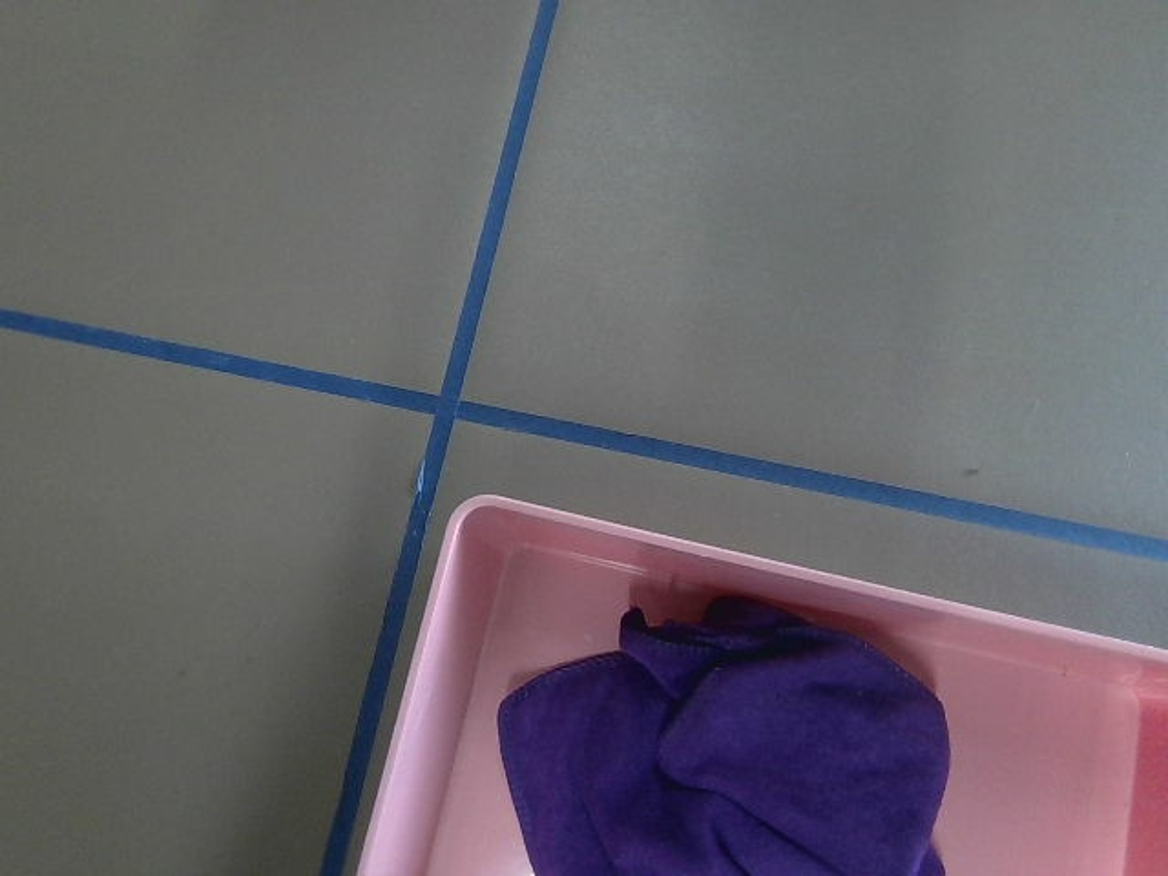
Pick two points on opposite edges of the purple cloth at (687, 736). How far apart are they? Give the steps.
Actual size ≈ 19.1 cm
Edges: (500, 736), (946, 736)
Apparent size = 946 − 500 = 446 px
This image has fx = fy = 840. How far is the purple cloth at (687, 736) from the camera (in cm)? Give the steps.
Depth = focal length × actual size ÷ apparent size = 840 × 19.1 ÷ 446 = 36.0 cm
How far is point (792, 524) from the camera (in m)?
0.409
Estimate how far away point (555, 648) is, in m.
0.398
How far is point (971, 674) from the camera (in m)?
0.389
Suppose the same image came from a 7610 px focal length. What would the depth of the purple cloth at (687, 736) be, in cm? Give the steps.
Depth = focal length × actual size ÷ apparent size = 7610 × 19.1 ÷ 446 = 325.9 cm
